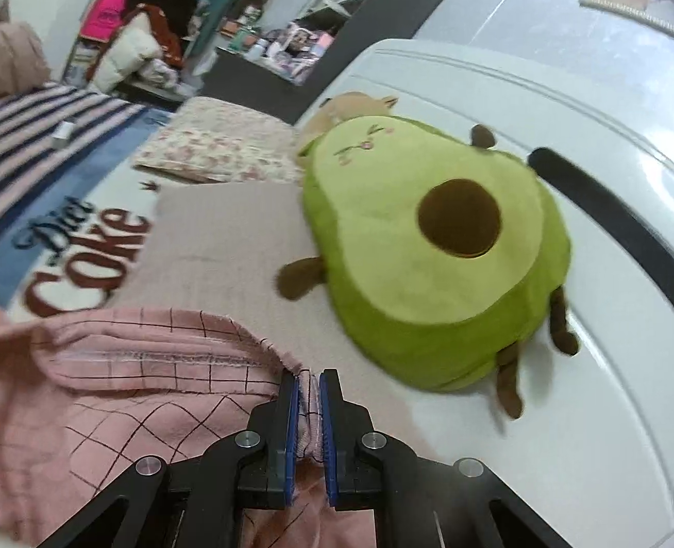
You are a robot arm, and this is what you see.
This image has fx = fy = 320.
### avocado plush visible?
yes

